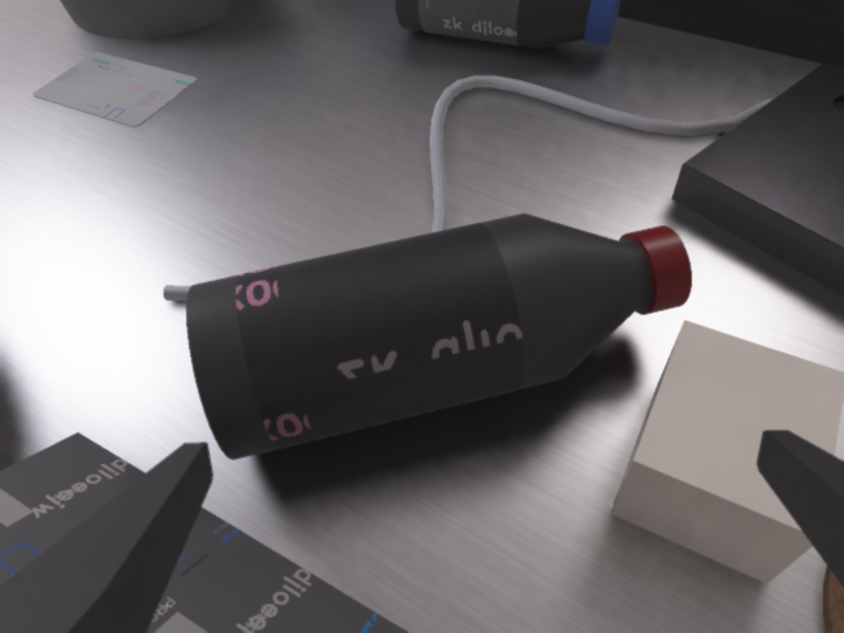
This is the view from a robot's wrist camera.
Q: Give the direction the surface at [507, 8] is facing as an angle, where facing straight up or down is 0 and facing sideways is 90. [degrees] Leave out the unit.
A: 70
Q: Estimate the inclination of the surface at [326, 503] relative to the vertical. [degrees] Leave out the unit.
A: 90
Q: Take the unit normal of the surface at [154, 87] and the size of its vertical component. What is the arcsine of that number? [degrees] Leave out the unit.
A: 90
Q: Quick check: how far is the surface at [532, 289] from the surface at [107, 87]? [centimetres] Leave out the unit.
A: 32.0
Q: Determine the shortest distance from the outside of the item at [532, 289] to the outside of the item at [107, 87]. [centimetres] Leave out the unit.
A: 18.3
